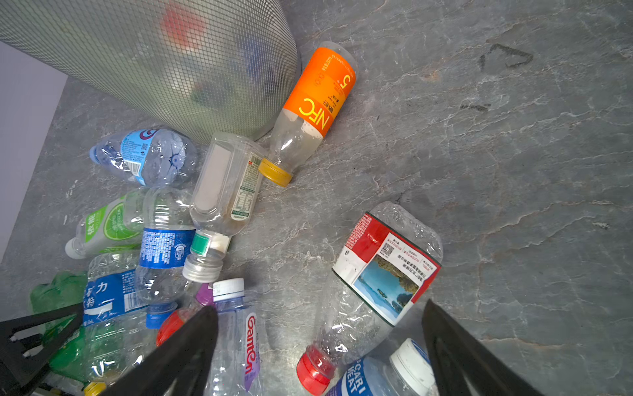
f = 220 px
### A puck slides from the bin at <171, 68> horizontally toward the right border of the image. Will it go over the image's central vertical line?
a: no
b: yes
b: yes

### If a hand at the photo's centre reaches for the bin at <171, 68>, does it go left or right?
a: right
b: left
b: left

